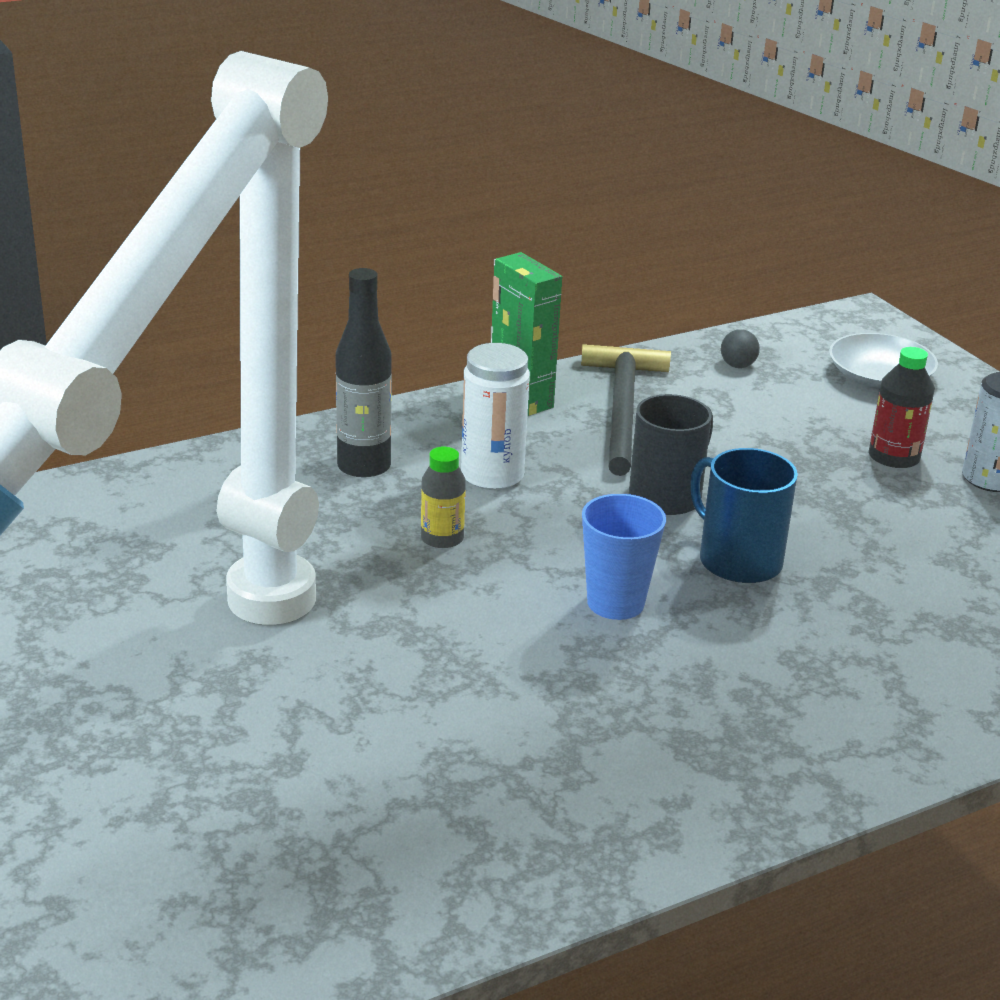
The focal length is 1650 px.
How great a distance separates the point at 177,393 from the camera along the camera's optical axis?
3.346m

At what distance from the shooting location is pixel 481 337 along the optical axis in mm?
3614

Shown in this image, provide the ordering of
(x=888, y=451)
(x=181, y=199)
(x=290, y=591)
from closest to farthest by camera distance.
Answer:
(x=181, y=199) → (x=290, y=591) → (x=888, y=451)

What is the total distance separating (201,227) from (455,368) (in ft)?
7.291

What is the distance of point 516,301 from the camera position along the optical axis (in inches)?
75.05

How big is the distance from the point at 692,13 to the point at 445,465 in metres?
3.886

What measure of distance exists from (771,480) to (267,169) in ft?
2.063

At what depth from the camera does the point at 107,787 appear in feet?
4.553

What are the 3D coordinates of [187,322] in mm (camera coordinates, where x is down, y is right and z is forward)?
(-389, -685, 3620)

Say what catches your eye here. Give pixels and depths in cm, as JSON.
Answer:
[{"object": "ball", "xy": [740, 348], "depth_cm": 205.2}, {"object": "bowl", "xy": [873, 356], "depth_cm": 211.2}]

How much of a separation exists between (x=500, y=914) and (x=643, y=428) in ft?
2.068

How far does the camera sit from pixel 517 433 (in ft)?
5.841

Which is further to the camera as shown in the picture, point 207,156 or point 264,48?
point 264,48

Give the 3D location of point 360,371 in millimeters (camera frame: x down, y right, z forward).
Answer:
(-137, -148, 1756)

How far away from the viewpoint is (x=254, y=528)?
60.50 inches

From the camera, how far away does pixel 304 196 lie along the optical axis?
13.980ft

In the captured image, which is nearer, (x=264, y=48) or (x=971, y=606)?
(x=971, y=606)

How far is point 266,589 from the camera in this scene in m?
1.578
